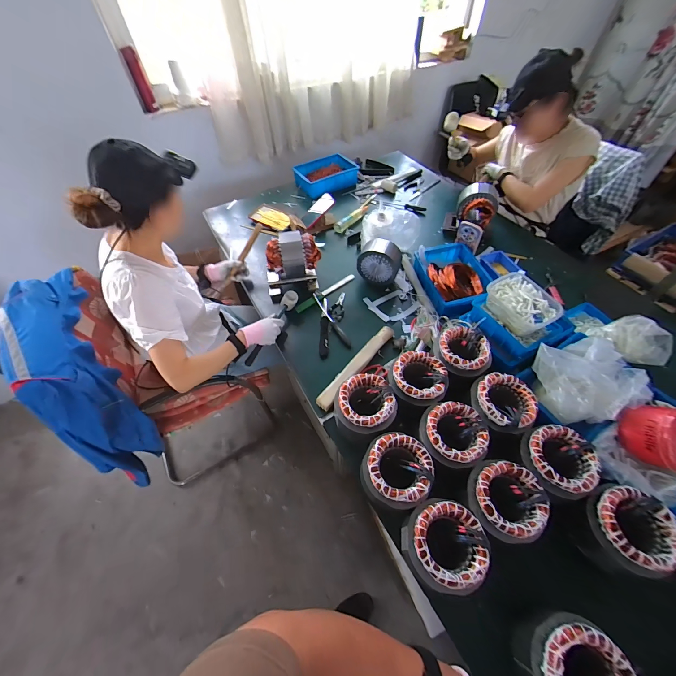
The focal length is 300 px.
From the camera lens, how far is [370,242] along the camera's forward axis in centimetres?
111.9

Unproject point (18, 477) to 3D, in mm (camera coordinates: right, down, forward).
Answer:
(-1629, 709, 1512)

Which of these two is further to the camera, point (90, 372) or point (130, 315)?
point (90, 372)

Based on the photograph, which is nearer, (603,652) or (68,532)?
(603,652)

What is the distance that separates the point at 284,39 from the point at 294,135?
411 millimetres

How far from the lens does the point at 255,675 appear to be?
0.228 meters

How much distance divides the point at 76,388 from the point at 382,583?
1329 millimetres

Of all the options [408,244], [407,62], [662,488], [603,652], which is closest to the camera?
[603,652]

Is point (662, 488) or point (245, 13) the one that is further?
point (245, 13)

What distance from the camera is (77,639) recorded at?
1.155 metres

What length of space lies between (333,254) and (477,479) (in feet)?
3.500

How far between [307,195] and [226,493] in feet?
4.922

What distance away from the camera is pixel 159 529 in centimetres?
135.9

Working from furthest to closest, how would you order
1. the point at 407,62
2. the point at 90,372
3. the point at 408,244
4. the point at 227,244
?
the point at 407,62 → the point at 227,244 → the point at 408,244 → the point at 90,372

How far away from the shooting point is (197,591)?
1209 mm

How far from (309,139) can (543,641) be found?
2.377 meters

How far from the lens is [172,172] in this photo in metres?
0.775

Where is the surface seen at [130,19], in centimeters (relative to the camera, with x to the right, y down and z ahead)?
(-89.6, -137.5, 128.3)

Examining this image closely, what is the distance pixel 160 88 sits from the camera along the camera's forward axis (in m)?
1.464

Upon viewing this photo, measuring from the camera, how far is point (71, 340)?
2.926ft

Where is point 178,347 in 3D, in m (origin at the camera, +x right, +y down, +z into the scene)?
(-0.437, 0.026, 0.812)

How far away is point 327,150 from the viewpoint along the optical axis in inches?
78.96

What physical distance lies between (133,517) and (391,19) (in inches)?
119.20
